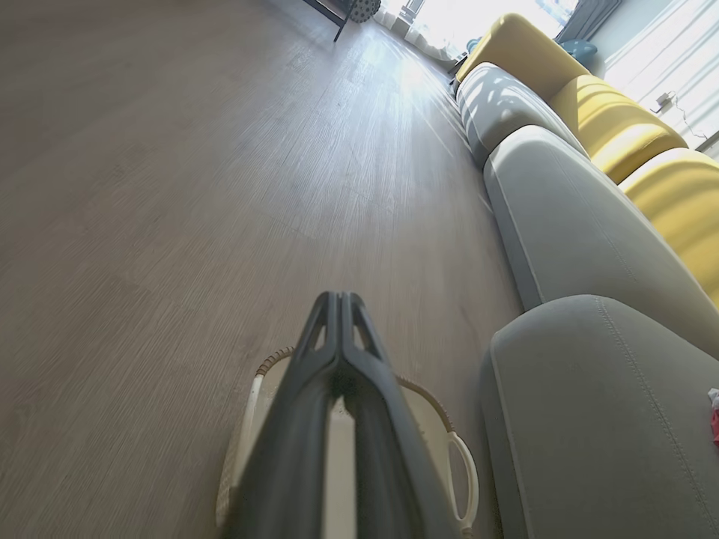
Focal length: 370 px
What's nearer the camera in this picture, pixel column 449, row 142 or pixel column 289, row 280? pixel column 289, row 280
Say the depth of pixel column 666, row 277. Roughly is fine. 91 centimetres
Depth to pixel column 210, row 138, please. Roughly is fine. 89 centimetres
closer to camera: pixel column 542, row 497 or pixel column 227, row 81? pixel column 542, row 497
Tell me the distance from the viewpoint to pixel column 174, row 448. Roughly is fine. 46 centimetres
